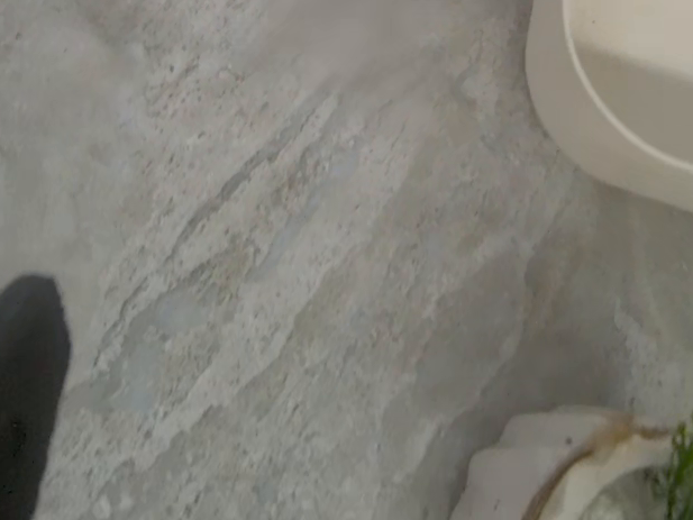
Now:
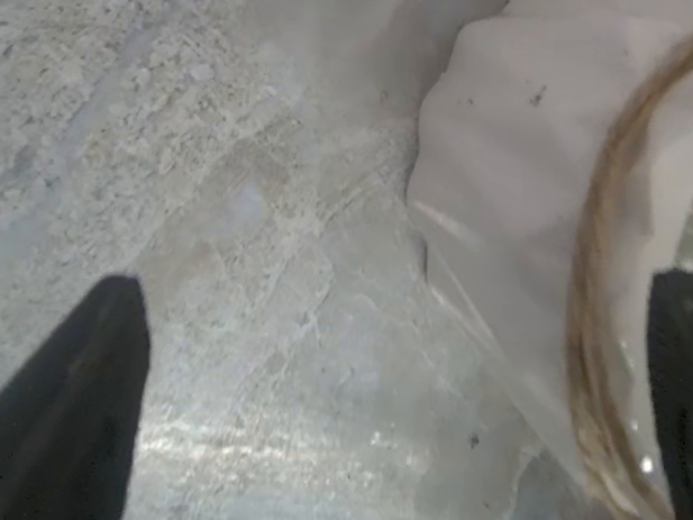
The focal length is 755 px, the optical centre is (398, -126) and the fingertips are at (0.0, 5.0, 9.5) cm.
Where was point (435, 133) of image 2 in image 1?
out of view
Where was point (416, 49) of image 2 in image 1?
[443, 476]
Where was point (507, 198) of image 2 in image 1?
out of view
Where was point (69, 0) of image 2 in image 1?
[231, 459]
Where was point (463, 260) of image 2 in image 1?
out of view
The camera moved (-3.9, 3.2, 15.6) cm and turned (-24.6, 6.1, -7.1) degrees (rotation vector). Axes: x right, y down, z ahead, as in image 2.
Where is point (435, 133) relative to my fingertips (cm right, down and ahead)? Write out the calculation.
In image 1: out of view, so can't triangulate
Depth by eye ≈ 16.4 cm
Right of the camera ≈ 0.8 cm
Down from the camera ≈ 5.3 cm
Offset = (right, down, depth) − fingertips = (0.8, 5.3, 16.4) − (0.0, 5.0, 9.5) = (0.8, 0.3, 6.9) cm
Would closing now pinch that exact spot? no
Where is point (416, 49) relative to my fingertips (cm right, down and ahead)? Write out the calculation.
In image 1: (443, 476)
Lens distortion: small
Corrected for the turn = (443, 476) rotated by (24.6, -6.1, 7.1) degrees = (318, 60)
Parallax in x = 318 − 416 = -98 px
Pixels from centre = 318 − 398 = -80 px
Depth = (focal length × move right − pixels from centre × move ahead) ÷ parallax = (755 × (-3.9) − (-80) × 15.6) ÷ (-98) = (-2944.5 − (-1248)) ÷ (-98) = -1696.5 ÷ (-98) = 17.3 cm
Right of the camera ≈ 0.4 cm
Down from the camera ≈ 3.7 cm
Offset = (right, down, depth) − fingertips = (0.4, 3.7, 17.3) − (0.0, 5.0, 9.5) = (0.4, -1.3, 7.8) cm
Would closing now pinch that exact spot? no
